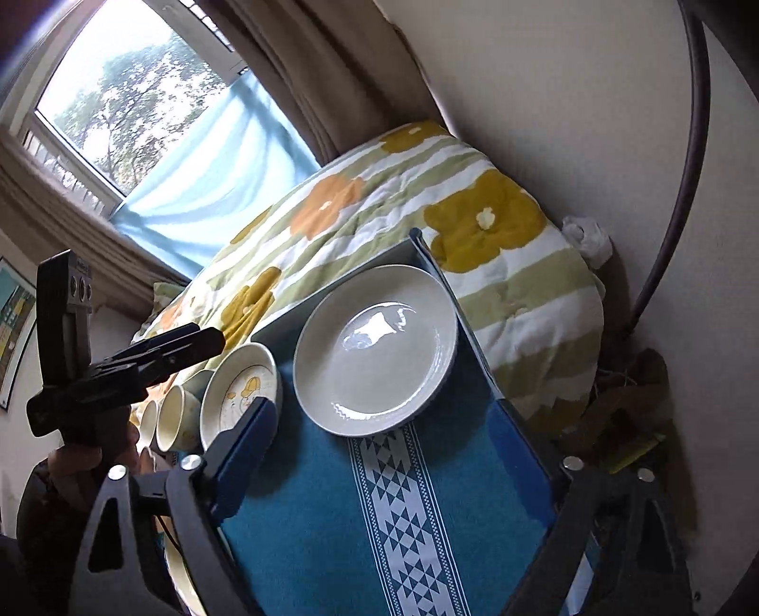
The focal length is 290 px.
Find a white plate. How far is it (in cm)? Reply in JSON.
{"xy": [375, 349], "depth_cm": 30.2}
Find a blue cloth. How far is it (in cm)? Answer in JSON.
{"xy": [241, 157], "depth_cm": 111.7}
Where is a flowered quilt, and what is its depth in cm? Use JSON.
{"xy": [528, 296], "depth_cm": 43.1}
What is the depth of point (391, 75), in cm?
82.3
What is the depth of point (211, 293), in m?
1.012
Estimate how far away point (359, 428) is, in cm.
24.2
